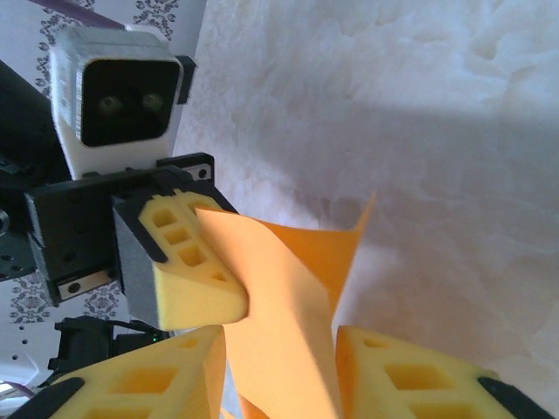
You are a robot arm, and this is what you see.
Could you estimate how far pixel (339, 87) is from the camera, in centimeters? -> 22.6 cm
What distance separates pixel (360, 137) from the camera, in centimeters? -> 20.3 cm
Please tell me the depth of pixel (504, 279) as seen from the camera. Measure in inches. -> 4.9 in
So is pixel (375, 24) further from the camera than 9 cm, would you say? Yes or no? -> yes
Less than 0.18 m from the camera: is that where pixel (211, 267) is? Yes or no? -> yes
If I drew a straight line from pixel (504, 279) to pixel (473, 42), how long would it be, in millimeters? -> 101 mm
